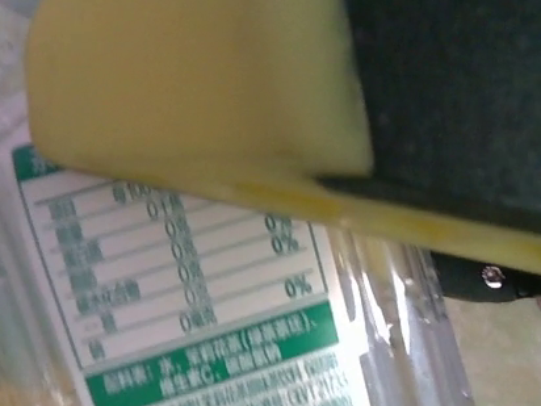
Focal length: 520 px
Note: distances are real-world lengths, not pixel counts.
What distance is there between the spot at (206, 11) and the spot at (330, 267)?
2.9 centimeters
Distance of the spot at (251, 59) relative to the spot at (346, 298)?
3.1 centimeters
Tell me if the spot at (206, 11) is farther away than the spot at (346, 298). (Y/N)
N
how far away is the spot at (483, 153) from the camera in this shot
2.9 centimeters
Can you tell how far the spot at (332, 162) is from the camera?
3.1 centimeters
From the camera, how far is the spot at (251, 59)?
3.2 centimeters
Now find how far the spot at (483, 153) is from the spot at (208, 82).
1.8 centimeters
Camera-to-spot at (330, 267) range?
5.3 centimeters
